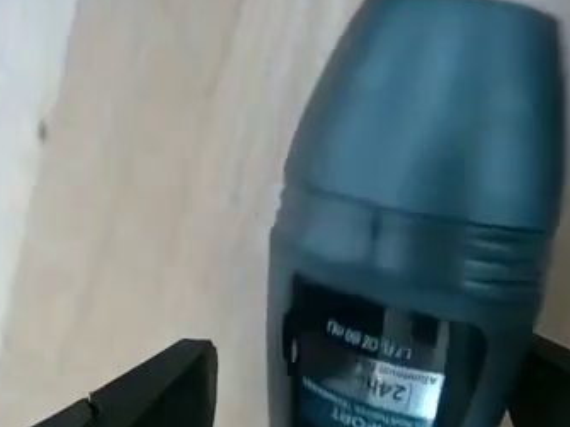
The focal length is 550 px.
[request] Point [392, 346] to point [380, 378], how far? Use inches.
[reply] 0.2 inches
[request] how far away is point [371, 398] from the camera in this shot
A. 2.0 inches
B. 3.2 inches
C. 1.3 inches
D. 0.8 inches
[reply] B
[request] Determine the distance from point [429, 182] to point [538, 55].
A. 0.2 inches
B. 0.5 inches
C. 2.2 inches
D. 1.1 inches
[reply] D
[request] How far does point [123, 421] sit from point [417, 223]?
A. 6.4 inches
B. 1.8 inches
C. 4.2 inches
D. 2.8 inches
[reply] B
[request] How far off is point [392, 346] from whoever took this picture?
A. 3.1 inches
B. 1.9 inches
[reply] A
[request] Does the gap between the lens and point [123, 421] exceed 1 inch?
A. No
B. Yes
[reply] B
[request] depth of point [417, 223]
A. 3.1 inches
B. 5.0 inches
[reply] A
[request] Judge whether point [380, 378] lies more than 1.3 inches away from the camera.
A. No
B. Yes
[reply] B
